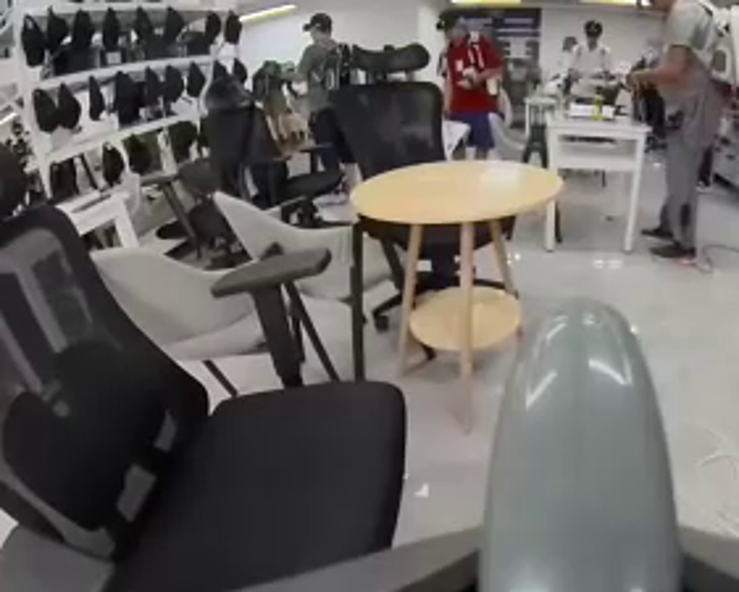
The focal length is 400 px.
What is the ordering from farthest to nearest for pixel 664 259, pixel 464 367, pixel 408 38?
1. pixel 408 38
2. pixel 664 259
3. pixel 464 367

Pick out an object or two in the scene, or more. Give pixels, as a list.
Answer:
- dustpan handle [579,530]

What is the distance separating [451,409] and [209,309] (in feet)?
2.60

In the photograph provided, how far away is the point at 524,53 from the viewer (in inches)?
217.02

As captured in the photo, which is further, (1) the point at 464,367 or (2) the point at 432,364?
(2) the point at 432,364

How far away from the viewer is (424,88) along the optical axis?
172.7 centimetres

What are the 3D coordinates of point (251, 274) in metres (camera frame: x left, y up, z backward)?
(0.215, 0.038, -0.774)

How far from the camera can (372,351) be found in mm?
1700

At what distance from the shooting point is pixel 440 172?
1242 mm

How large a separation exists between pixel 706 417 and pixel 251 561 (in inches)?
51.76

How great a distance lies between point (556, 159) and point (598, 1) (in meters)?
5.19

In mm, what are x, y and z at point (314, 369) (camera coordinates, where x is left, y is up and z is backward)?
(229, -293, -1690)

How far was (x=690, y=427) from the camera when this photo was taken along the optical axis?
0.92 meters

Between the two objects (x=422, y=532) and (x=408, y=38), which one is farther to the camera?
(x=408, y=38)

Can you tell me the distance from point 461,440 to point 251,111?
2082 mm

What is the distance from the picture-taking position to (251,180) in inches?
93.18

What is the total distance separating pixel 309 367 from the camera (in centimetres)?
171.7

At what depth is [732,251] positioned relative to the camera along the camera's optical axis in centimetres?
184.4
